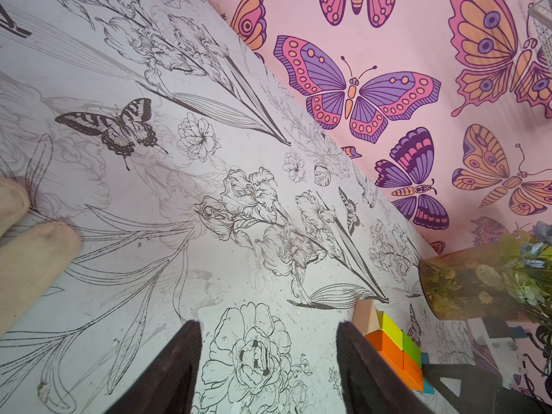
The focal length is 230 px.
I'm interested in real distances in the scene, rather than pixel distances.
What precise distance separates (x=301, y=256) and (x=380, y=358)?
267mm

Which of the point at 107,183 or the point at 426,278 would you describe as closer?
the point at 107,183

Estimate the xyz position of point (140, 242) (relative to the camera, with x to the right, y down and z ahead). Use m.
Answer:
(-0.122, 0.030, 0.207)

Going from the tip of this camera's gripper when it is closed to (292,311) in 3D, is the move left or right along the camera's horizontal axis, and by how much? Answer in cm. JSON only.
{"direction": "right", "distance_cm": 2.2}

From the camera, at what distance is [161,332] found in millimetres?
194

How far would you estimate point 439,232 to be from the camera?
746 millimetres

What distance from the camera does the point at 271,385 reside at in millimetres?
243

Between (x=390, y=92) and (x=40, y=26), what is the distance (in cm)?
52.9

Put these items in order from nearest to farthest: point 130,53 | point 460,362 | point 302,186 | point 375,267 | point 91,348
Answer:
point 91,348, point 130,53, point 302,186, point 375,267, point 460,362

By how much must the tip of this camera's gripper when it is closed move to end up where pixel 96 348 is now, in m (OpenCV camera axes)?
(-0.126, 0.046, 0.069)

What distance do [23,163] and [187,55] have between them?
24.2cm

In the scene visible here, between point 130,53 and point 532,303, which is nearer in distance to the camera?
point 130,53

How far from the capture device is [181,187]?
25.1 centimetres

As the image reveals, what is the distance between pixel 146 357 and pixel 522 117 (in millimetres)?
703

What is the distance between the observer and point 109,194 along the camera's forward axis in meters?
0.203

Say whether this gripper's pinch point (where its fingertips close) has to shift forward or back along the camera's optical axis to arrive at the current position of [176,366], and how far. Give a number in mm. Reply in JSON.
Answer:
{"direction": "back", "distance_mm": 24}

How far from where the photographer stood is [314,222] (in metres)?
0.387

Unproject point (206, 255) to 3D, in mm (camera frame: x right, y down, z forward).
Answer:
(-73, 47, 244)

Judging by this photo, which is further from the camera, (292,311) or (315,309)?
(315,309)

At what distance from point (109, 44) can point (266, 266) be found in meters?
0.299

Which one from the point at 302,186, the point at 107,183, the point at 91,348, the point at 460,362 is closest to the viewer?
the point at 91,348

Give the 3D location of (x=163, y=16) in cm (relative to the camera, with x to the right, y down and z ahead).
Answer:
(-16.0, -25.4, 32.3)

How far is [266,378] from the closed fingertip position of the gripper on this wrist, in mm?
186

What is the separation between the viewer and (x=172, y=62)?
30.4 centimetres

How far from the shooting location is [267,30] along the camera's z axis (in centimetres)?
43.8

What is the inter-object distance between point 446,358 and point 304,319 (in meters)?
0.459

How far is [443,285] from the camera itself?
22.28 inches
